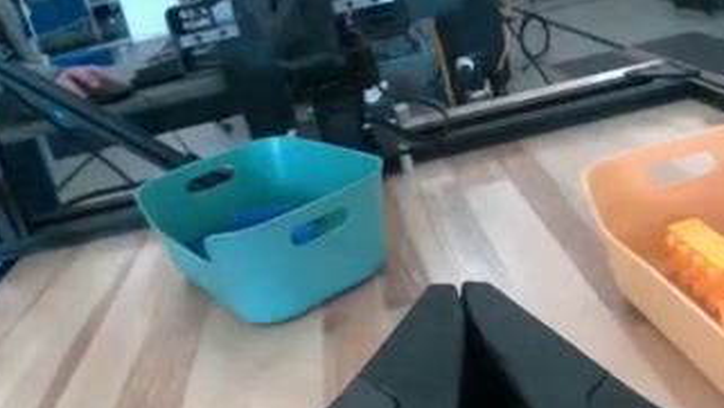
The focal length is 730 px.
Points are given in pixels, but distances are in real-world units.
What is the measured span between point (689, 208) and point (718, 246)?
0.05 metres

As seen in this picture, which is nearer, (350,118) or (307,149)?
(307,149)

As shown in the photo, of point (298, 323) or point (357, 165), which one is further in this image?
point (357, 165)

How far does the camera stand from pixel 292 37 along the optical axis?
571 millimetres

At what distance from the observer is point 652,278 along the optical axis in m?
0.37

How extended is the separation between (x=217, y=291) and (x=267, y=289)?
4.6 centimetres

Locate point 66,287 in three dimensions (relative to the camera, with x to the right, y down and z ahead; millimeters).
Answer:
(-268, 76, 676)

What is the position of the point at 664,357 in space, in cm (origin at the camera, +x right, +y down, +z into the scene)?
(16.2, 8.2, 38.5)

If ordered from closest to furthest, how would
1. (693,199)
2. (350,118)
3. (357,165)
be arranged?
(693,199) < (357,165) < (350,118)

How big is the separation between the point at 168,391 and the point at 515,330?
0.42m

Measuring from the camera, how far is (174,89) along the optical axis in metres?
1.16

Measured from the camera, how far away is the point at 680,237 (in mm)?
427

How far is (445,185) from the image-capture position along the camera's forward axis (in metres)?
0.70

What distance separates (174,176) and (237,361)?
218mm

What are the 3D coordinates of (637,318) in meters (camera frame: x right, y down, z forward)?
(0.162, 0.067, 0.424)

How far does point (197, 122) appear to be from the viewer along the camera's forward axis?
3.783 ft

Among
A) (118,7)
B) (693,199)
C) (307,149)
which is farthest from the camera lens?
(118,7)

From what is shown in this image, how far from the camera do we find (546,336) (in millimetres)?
85

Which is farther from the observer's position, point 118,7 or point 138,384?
point 118,7

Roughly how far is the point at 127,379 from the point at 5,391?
9.8 centimetres

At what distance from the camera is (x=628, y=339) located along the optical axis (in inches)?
16.03

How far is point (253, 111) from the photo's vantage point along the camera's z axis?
1159 mm

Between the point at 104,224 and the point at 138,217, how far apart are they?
3.8cm
